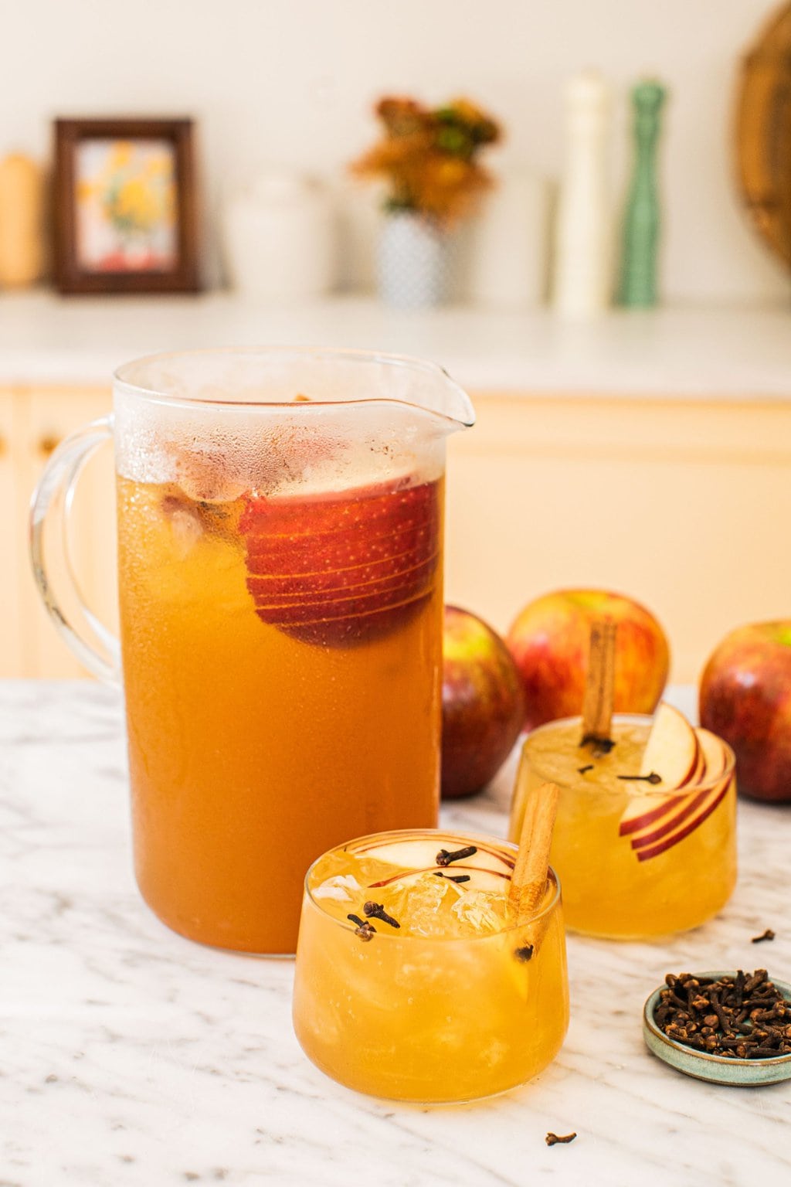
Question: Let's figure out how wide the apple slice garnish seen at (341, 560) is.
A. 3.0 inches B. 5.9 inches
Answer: A

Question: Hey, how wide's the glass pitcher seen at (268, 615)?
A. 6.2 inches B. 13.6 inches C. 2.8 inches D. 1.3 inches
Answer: A

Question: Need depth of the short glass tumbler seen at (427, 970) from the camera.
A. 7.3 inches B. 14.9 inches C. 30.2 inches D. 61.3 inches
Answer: C

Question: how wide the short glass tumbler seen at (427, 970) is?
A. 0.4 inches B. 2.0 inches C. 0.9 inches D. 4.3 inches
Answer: D

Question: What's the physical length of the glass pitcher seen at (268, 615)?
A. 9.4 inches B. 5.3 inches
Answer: A

